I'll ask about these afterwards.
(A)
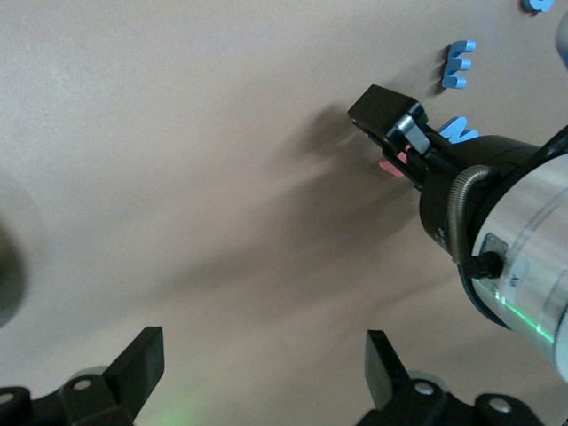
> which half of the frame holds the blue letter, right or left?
right
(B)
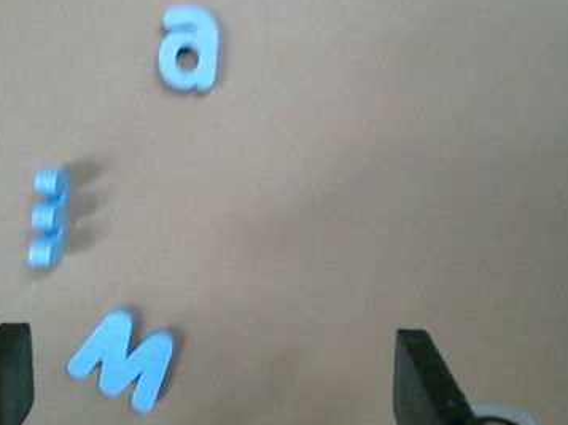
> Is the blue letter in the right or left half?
left
